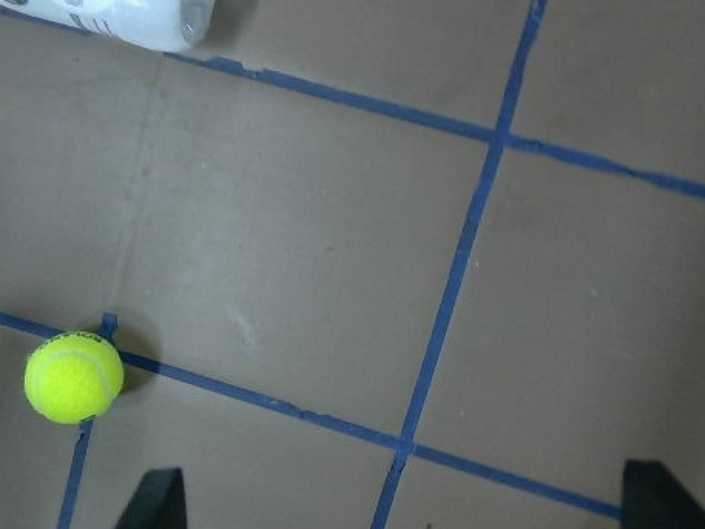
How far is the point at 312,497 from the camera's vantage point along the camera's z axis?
0.563 metres

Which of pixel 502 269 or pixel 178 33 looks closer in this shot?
pixel 178 33

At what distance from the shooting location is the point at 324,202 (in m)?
0.516

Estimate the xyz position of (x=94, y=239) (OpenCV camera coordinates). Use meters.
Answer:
(-0.199, -0.019, 0.550)

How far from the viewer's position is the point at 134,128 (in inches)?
20.81

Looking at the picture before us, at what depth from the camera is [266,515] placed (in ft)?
1.876

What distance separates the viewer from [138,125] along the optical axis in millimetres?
528

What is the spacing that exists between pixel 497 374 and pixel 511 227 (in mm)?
107

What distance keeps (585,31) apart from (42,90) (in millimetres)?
397

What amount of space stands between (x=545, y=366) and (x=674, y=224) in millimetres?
132

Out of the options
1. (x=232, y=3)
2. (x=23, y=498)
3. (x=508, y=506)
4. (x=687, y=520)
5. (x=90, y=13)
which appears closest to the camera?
(x=687, y=520)

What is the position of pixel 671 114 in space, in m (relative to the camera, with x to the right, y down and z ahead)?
(0.212, -0.099, 0.469)

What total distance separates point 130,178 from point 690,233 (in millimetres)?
403

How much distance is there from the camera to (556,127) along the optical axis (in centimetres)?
48.1

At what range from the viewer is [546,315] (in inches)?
19.97

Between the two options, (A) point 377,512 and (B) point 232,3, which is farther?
(A) point 377,512

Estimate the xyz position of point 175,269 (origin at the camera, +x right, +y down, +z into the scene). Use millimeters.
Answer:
(-135, 3, 544)

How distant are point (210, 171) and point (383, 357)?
0.615 ft

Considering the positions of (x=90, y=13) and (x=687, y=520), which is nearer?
(x=687, y=520)

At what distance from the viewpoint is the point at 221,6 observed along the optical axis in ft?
1.646

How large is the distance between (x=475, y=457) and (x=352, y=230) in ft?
0.626

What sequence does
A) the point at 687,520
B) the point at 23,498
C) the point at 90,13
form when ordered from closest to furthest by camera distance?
the point at 687,520, the point at 90,13, the point at 23,498

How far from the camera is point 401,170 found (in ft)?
1.651
